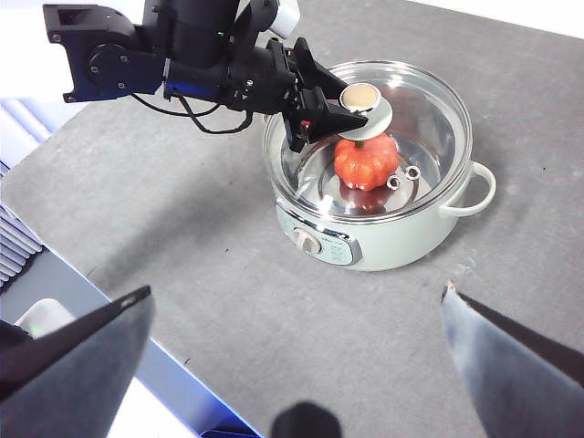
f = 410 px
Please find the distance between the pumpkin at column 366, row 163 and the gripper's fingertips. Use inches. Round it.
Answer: 15
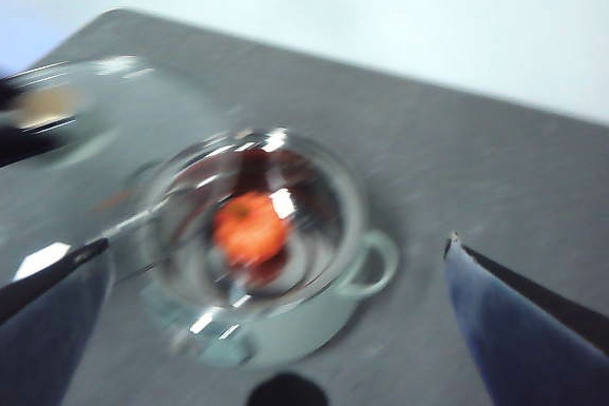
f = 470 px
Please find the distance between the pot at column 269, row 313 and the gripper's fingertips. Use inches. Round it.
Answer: 12
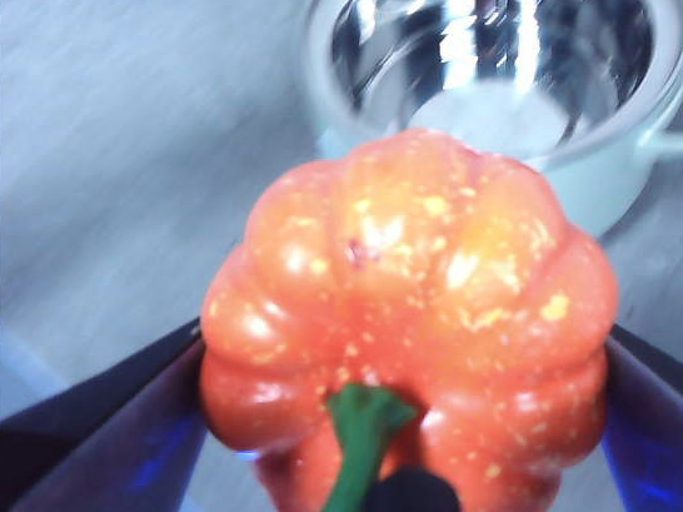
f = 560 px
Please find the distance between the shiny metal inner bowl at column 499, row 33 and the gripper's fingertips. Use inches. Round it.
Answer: 15
